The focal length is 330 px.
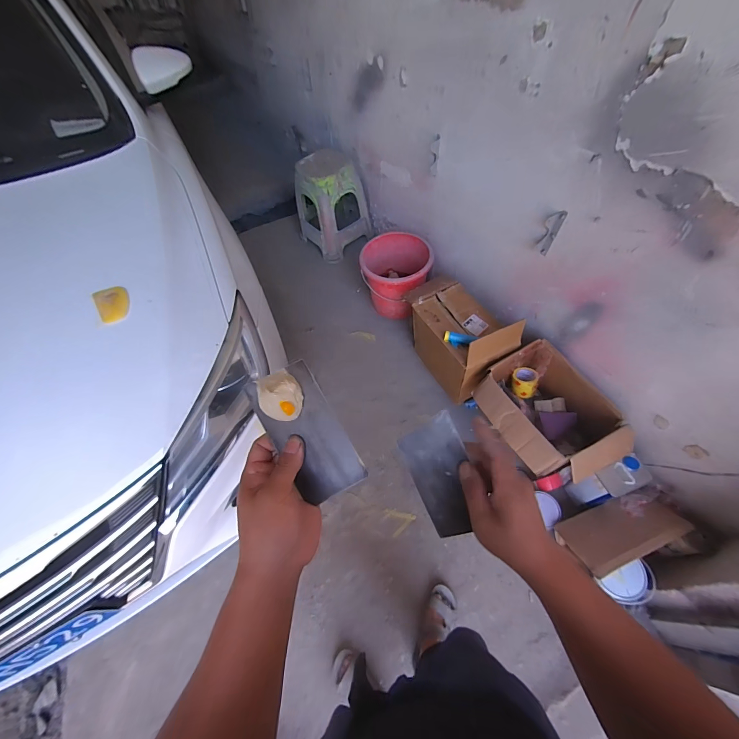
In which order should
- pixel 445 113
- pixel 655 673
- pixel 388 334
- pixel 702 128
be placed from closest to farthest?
pixel 655 673
pixel 702 128
pixel 445 113
pixel 388 334

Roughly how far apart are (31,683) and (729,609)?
2197 mm

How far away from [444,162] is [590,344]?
1008 mm

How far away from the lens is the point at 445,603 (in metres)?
1.147

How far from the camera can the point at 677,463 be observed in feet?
3.654

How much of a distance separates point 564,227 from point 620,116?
31.5 centimetres

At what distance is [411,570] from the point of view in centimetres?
122.9

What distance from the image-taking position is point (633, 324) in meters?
1.048

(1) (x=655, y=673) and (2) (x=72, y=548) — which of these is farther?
(2) (x=72, y=548)

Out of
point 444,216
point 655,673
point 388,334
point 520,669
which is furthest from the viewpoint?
point 388,334

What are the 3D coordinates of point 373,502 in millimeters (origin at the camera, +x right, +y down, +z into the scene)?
(15, 551, 1370)

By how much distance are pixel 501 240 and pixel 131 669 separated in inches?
81.84

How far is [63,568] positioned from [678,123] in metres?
1.656

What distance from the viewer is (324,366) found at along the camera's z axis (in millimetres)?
1862

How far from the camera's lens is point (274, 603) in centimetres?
27.1

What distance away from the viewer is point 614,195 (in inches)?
37.09

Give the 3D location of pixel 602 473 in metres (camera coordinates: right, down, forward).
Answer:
(0.828, 0.368, 1.176)

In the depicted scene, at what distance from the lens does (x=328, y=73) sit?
202.1 centimetres

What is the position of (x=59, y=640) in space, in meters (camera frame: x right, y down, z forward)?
(-0.723, 0.631, 0.773)

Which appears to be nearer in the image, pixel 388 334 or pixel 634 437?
pixel 634 437

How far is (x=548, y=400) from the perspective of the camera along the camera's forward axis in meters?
1.366

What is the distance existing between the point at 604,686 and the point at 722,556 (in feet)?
4.064

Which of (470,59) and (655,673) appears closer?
(655,673)
